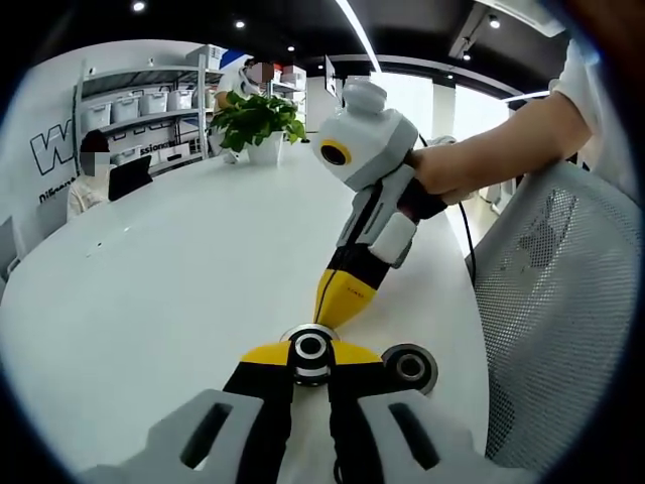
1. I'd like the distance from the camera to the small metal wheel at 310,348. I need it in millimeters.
approx. 128 mm
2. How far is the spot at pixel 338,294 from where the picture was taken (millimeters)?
approx. 139 mm
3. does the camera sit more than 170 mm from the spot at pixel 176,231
yes
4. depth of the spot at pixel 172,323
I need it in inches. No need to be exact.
approx. 6 in
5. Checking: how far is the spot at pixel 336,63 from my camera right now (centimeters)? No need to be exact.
approx. 422 cm
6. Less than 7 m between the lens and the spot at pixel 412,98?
yes
